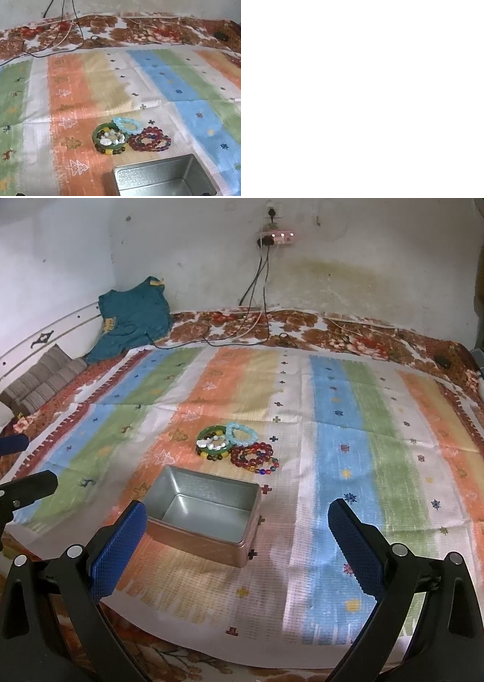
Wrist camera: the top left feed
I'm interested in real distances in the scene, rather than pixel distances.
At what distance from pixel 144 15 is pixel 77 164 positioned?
1.01 m

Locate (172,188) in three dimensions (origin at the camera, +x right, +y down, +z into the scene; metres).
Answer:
(0.095, 0.155, 0.324)

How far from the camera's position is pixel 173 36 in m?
1.03

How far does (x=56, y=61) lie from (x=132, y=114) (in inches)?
15.38

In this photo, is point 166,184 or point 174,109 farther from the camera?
point 174,109

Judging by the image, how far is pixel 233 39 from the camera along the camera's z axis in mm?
1087

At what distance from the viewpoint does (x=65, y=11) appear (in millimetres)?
1040

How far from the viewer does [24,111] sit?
0.48 m

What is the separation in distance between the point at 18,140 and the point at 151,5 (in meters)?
1.07

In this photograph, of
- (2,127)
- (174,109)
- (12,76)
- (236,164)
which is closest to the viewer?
(236,164)

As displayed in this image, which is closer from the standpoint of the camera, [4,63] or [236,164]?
[236,164]

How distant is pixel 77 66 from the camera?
695mm

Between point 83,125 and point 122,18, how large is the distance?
813 millimetres

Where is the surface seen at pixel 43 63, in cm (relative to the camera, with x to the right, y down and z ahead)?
(-27.9, -13.4, 70.5)

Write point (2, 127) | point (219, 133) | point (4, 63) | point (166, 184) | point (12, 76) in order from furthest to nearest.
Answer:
point (4, 63), point (12, 76), point (219, 133), point (2, 127), point (166, 184)

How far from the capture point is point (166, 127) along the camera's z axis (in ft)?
1.53

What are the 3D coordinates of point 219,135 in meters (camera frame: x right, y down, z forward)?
(0.245, 0.084, 0.455)

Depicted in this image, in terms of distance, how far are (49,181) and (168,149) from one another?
246 millimetres

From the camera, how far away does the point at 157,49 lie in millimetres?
891

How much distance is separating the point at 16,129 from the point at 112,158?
232 mm

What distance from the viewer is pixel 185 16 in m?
1.21

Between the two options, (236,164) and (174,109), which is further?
(174,109)

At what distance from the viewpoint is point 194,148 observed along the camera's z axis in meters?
0.41
